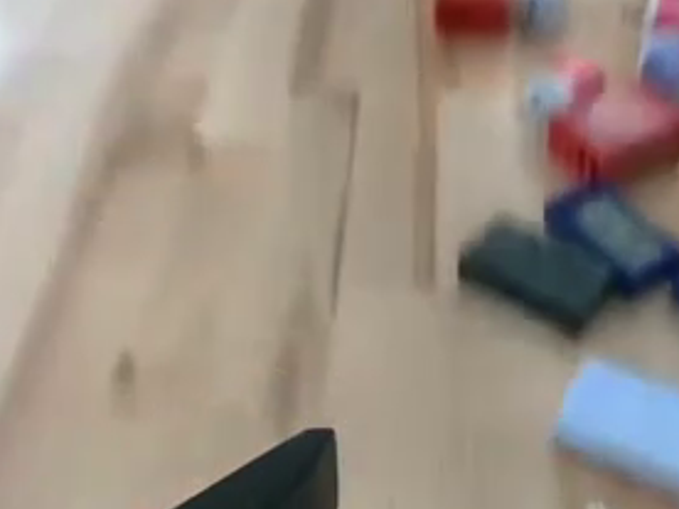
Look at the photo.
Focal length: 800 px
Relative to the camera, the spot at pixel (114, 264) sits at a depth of 0.39 metres.
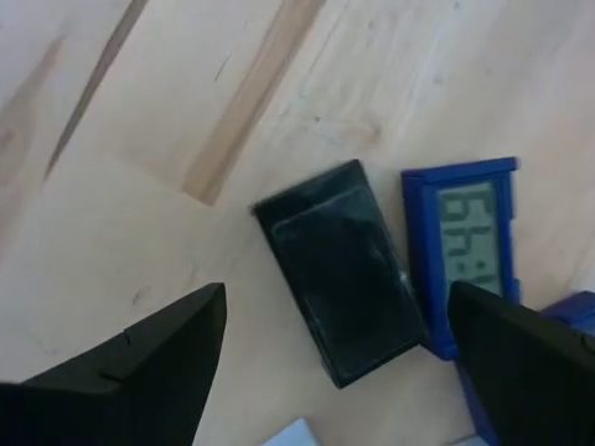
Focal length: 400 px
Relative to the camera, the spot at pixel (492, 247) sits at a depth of 0.13 metres.
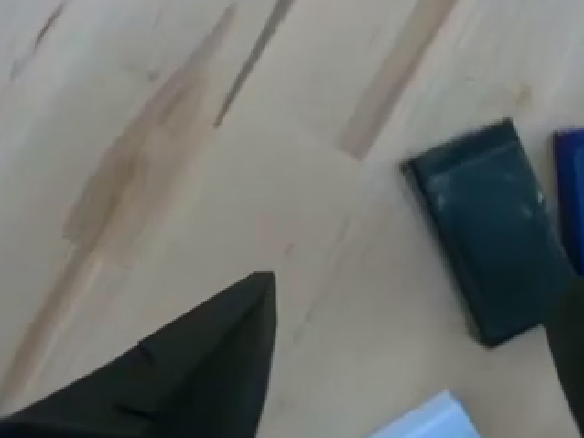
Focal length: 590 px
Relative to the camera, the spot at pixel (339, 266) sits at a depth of 0.19 metres.
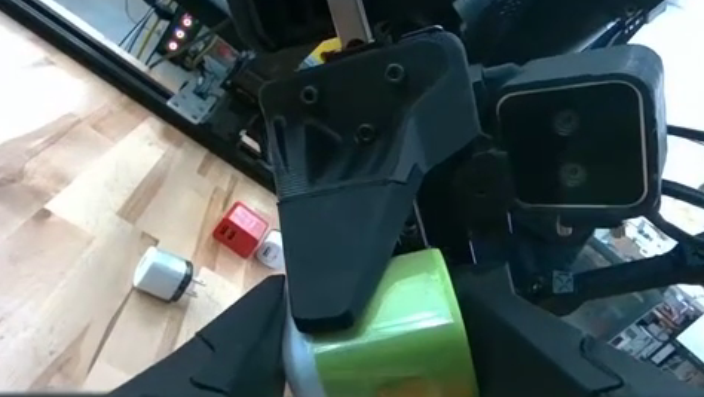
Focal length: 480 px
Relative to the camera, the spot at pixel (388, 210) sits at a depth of 0.10 metres.
